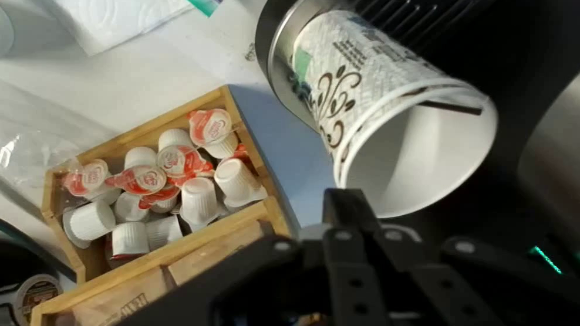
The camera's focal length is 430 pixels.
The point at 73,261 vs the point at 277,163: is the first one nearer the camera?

yes

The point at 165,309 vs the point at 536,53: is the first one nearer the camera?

yes

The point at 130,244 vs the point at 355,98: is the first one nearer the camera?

no

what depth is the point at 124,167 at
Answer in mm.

around 344 millimetres

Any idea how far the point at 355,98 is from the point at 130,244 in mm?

around 221 millimetres

